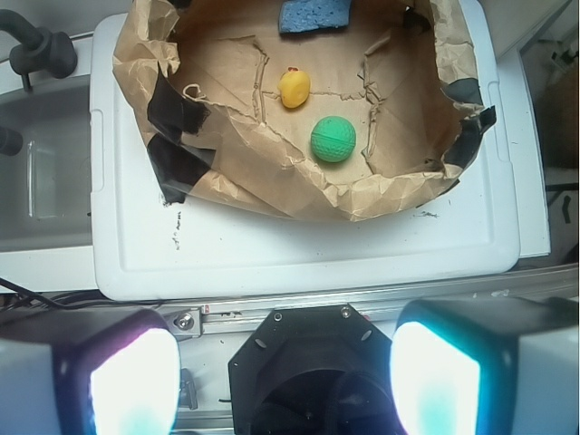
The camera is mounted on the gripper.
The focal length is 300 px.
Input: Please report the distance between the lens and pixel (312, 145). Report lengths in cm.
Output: 27.4 cm
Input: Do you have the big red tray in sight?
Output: no
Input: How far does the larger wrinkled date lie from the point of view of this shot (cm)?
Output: no larger wrinkled date in view
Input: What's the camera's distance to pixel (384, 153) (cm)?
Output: 28.5 cm
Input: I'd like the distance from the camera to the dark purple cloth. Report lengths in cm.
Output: not in this picture
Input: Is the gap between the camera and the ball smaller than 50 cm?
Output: yes
